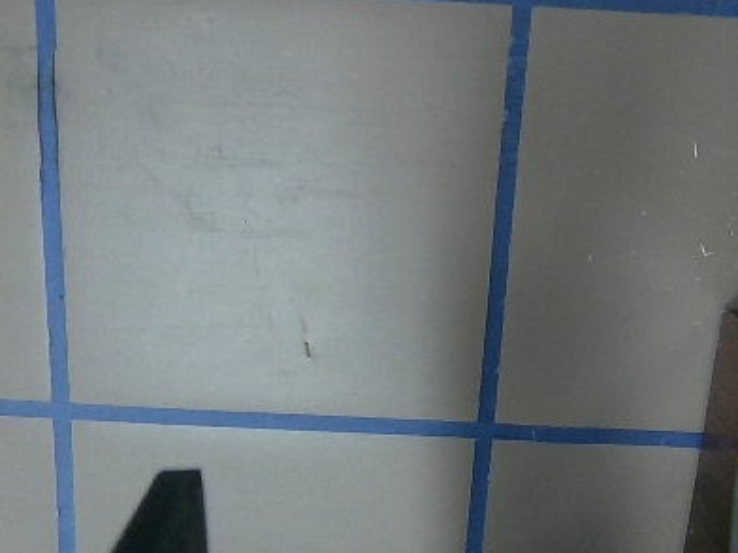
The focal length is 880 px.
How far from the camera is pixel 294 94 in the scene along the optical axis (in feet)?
1.47

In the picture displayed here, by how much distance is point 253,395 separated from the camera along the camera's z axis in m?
0.49

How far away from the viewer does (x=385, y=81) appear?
44.6 centimetres

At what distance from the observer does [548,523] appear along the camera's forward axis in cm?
51.1

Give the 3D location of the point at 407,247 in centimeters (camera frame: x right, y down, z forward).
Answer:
(2.1, -1.6, 46.9)

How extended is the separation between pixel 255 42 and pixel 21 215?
0.505 ft

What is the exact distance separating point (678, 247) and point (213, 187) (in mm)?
248

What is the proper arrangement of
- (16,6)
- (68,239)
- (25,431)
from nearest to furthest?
(16,6) < (68,239) < (25,431)

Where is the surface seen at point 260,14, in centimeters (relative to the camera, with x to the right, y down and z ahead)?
(-5.4, -13.1, 43.8)

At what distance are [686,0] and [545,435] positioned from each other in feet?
0.80

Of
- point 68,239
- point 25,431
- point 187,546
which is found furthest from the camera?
point 25,431

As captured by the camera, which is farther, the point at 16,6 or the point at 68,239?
the point at 68,239

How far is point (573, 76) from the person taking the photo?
1.448 ft

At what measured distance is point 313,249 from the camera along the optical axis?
0.47 m

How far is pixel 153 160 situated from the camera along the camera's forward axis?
46.0 centimetres

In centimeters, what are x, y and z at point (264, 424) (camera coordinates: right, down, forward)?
(-5.9, 8.3, 50.0)

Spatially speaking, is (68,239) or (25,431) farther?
(25,431)

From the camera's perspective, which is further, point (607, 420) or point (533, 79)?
point (607, 420)

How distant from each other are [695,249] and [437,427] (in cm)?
17.2

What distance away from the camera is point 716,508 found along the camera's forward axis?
47.3 cm

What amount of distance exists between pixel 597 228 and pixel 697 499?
0.558 feet

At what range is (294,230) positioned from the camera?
0.47m

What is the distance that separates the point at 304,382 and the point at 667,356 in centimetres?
20.1
